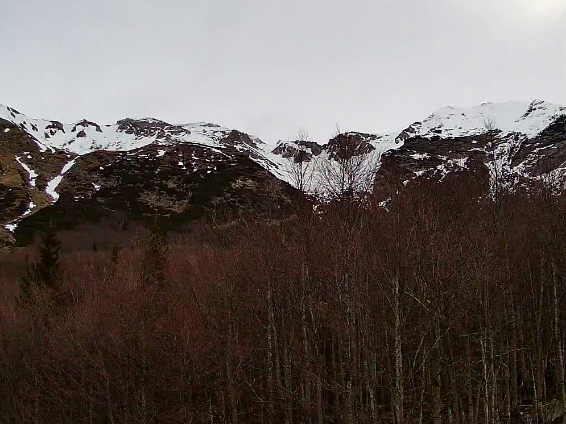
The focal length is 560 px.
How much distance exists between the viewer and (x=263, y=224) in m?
21.6

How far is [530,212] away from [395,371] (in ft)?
34.2

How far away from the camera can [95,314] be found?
22137mm

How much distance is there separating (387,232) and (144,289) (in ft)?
39.3

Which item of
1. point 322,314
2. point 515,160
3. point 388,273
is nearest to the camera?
point 388,273

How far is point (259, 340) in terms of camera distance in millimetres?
21600

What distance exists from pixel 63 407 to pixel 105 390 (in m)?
2.72

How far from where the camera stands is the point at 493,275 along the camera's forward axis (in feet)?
57.1

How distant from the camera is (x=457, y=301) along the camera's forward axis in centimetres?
1597

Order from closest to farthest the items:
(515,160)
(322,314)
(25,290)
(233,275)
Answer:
(322,314), (233,275), (515,160), (25,290)

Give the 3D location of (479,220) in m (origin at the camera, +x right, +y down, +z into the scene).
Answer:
(6.48, 0.30, 17.74)

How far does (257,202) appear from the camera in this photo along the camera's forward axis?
26.5m

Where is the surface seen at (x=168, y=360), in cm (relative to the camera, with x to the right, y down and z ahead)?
(-379, 502, 2007)

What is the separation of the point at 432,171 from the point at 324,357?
8.72m

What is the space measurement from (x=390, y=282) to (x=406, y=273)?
54 centimetres

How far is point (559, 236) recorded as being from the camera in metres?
20.2

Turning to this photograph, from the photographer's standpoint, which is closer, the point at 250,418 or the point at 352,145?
the point at 352,145

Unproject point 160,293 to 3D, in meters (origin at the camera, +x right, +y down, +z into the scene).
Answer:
(-5.39, 3.64, 26.45)

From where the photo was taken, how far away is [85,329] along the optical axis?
21600 mm

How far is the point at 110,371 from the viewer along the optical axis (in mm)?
20343

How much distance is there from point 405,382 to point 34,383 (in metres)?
15.8

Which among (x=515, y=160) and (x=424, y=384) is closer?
(x=424, y=384)

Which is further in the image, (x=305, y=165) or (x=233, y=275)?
(x=233, y=275)
